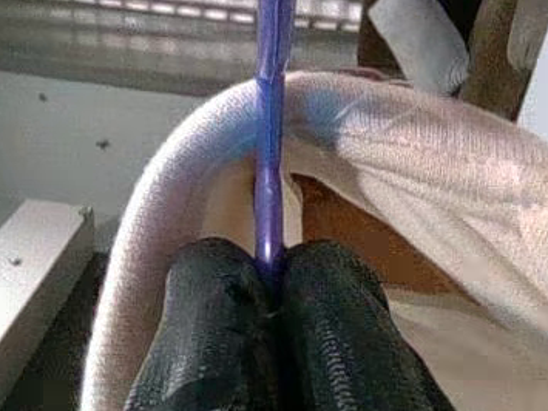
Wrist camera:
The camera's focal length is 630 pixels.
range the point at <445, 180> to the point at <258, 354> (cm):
5.5
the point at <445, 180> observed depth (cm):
10.8
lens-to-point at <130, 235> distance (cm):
10.3
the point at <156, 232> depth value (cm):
10.1
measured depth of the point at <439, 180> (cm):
10.8
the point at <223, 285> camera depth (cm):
7.8
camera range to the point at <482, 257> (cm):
11.4
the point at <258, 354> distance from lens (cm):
6.7
